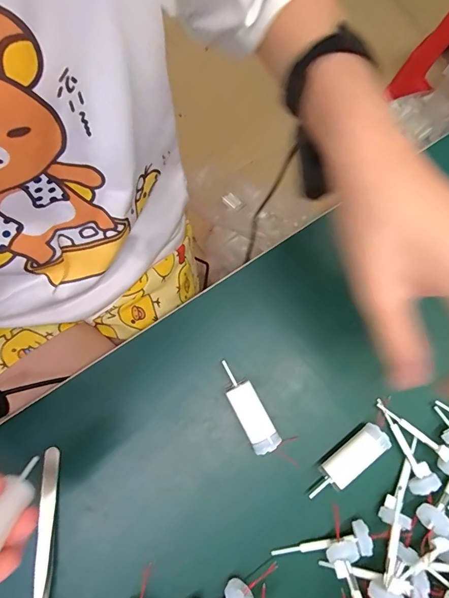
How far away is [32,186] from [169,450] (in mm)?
235

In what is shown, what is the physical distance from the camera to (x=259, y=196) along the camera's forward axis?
35.67 inches

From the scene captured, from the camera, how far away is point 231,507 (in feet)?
0.889

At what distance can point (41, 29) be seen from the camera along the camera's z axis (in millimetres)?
211

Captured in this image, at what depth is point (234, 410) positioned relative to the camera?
276mm

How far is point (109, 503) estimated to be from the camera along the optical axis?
0.270m

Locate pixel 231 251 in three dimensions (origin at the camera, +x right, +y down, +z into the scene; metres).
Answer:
(0.017, -0.120, 0.956)

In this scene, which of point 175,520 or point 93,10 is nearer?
point 93,10

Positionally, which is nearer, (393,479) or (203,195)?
(393,479)

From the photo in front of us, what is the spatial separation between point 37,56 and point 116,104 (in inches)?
2.83

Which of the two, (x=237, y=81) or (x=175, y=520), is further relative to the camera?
(x=237, y=81)

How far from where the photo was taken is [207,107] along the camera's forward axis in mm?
842

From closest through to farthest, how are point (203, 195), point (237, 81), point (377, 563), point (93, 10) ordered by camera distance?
point (93, 10) < point (377, 563) < point (237, 81) < point (203, 195)

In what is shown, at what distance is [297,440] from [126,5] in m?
0.312

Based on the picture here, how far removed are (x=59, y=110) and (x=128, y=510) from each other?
282 millimetres

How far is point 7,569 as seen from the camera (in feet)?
0.509

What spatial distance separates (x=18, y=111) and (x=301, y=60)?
187 mm

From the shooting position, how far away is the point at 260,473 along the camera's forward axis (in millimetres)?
275

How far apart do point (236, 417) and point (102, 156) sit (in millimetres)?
237

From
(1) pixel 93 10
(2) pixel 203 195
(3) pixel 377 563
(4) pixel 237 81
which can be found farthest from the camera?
(2) pixel 203 195

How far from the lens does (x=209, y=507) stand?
10.68 inches

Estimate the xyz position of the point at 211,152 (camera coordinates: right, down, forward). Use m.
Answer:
(-0.031, -0.342, 0.885)

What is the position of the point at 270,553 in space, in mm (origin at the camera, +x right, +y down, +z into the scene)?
(32, 178, 265)
